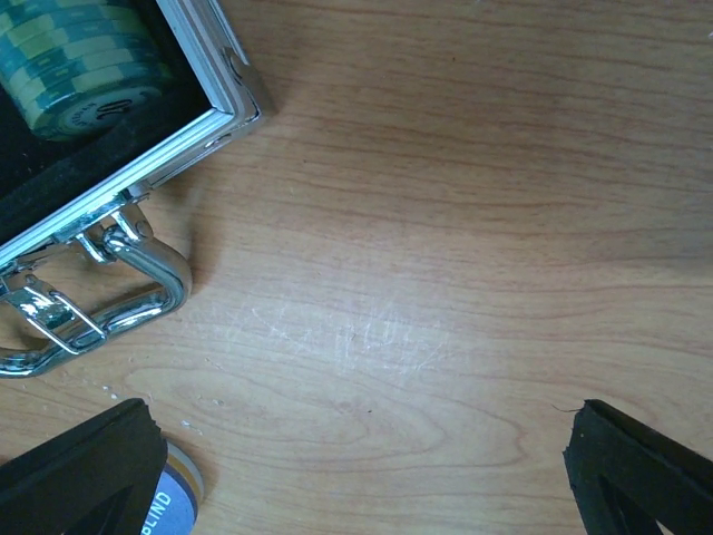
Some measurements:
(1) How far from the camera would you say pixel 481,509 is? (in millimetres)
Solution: The camera is 167 millimetres from pixel 481,509.
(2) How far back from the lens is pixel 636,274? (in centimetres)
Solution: The camera is 13.0 centimetres from pixel 636,274.
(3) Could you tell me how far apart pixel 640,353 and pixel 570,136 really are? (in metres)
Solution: roughly 0.073 metres
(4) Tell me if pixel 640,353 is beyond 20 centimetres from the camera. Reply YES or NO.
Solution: NO
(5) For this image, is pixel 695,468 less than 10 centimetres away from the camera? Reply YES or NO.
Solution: YES
